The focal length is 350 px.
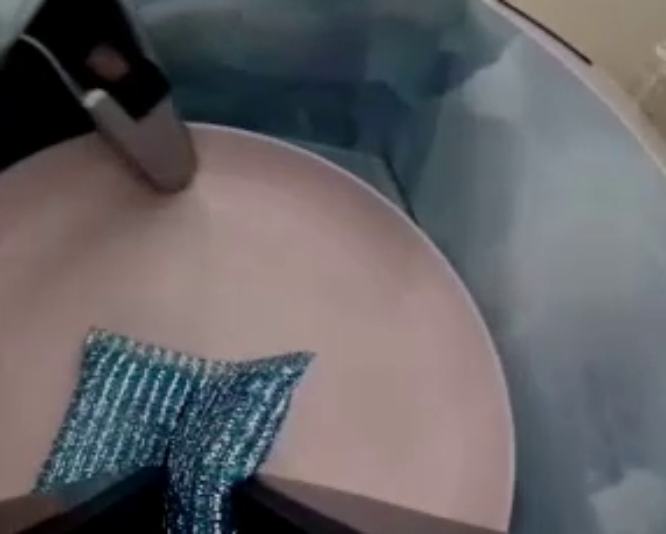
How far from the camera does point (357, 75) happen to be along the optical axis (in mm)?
218

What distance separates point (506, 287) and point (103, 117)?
0.19 m

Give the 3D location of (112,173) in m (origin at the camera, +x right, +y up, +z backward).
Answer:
(-0.092, 0.043, -0.129)

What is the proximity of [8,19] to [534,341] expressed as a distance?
0.21m

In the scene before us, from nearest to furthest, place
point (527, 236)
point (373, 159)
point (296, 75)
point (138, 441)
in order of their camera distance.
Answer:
point (138, 441) < point (527, 236) < point (296, 75) < point (373, 159)

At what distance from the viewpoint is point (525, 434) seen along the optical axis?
0.15 meters

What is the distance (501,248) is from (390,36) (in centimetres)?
13.4

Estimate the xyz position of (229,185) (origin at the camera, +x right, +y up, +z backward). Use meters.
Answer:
(-0.048, 0.040, -0.163)

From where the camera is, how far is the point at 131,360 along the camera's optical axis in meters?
0.11

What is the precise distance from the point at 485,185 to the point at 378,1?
114 mm

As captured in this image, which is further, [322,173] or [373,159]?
[373,159]

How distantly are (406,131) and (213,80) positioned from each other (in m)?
0.14

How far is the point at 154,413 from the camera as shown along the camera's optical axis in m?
0.10

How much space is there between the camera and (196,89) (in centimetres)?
19.7

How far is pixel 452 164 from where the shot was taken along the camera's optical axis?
0.21 metres

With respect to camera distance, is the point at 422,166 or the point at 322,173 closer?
the point at 322,173

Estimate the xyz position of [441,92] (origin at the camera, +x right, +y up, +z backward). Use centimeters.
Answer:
(7.1, 10.6, -21.8)

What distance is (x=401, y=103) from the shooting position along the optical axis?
241 millimetres

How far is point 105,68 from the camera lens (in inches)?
3.46

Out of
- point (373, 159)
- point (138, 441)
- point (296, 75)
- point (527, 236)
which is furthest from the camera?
point (373, 159)

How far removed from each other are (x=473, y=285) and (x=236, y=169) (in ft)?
0.45

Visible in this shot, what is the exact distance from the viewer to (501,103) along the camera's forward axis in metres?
0.18

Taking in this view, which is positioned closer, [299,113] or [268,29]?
[268,29]
